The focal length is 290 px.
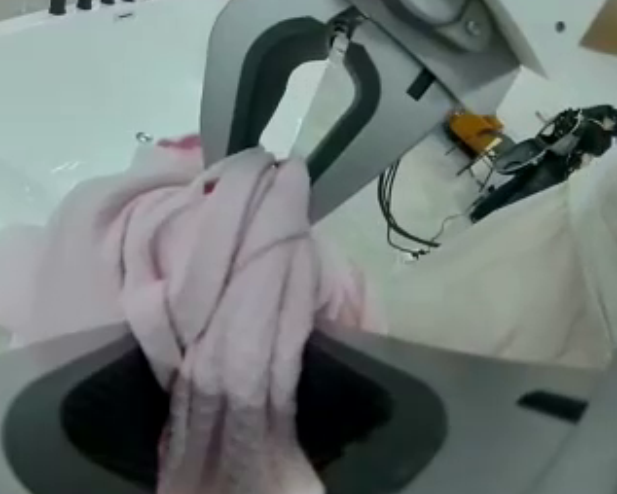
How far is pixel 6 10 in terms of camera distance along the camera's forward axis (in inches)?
32.16

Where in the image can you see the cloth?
[220, 261]

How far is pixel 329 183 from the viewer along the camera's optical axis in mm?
123

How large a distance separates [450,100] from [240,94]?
0.085 metres

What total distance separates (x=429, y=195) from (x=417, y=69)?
2.597 meters

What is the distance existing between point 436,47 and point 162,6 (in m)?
1.154

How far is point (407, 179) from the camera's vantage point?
7.937 feet

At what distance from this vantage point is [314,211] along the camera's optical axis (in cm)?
12.8

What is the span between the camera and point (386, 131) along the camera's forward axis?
0.113 metres

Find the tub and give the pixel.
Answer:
(34, 100)

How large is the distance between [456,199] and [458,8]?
3.021 meters

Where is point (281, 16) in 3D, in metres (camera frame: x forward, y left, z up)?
(0.095, 0.006, 0.091)

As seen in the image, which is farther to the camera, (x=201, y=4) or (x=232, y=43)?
(x=201, y=4)

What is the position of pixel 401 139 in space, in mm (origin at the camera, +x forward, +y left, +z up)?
(114, -38, 41)

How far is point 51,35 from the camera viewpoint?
0.395 meters

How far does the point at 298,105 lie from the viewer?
77.9 centimetres

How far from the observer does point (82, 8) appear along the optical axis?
1.517 ft

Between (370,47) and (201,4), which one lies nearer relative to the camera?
(370,47)
